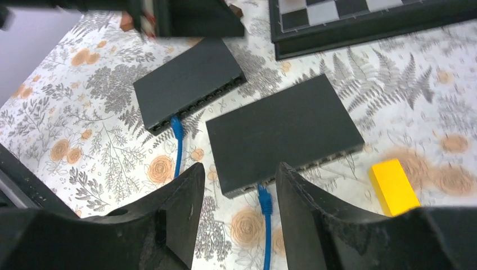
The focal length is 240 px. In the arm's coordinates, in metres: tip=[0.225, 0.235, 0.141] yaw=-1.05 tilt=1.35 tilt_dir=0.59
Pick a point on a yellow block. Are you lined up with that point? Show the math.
Yellow block: at (393, 188)
Where the gripper would land if lowered straight down: (279, 207)
Error right in the image ≈ 0.109 m
Error up in the image ≈ 0.007 m
Image right, in the arm's axes = (cos(yaw), sin(yaw)) = (cos(-1.05), sin(-1.05)) = (0.498, -0.867)
Image up, in the arm's axes = (-sin(yaw), cos(yaw)) = (0.867, 0.498)
Move = error right · image right + error up · image up = 0.109 · (0.498, -0.867) + 0.007 · (0.867, 0.498) = (0.060, -0.091) m
Goal = tip + move = (0.225, 0.235) + (0.060, -0.091) = (0.285, 0.144) m
Distance to move = √(0.060² + (-0.091)²) = 0.109 m
Lined up (within 0.02 m)? 0.109 ≥ 0.02, so no
